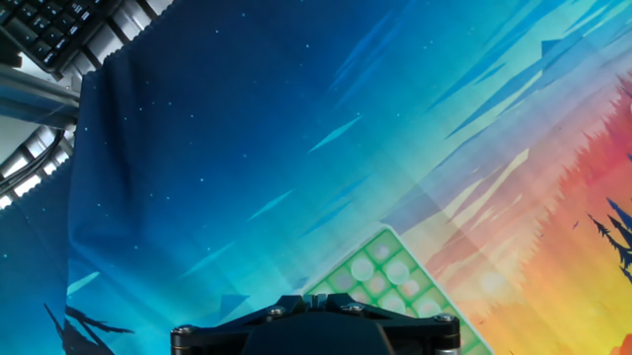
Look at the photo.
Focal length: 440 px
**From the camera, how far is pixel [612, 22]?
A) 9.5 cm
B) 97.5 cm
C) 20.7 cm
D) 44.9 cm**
D

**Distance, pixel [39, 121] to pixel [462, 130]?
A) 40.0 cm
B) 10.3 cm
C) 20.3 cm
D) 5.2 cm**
A

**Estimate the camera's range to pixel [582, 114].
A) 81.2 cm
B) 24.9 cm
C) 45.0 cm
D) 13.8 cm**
C

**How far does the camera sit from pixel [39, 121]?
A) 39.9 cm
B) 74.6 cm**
A

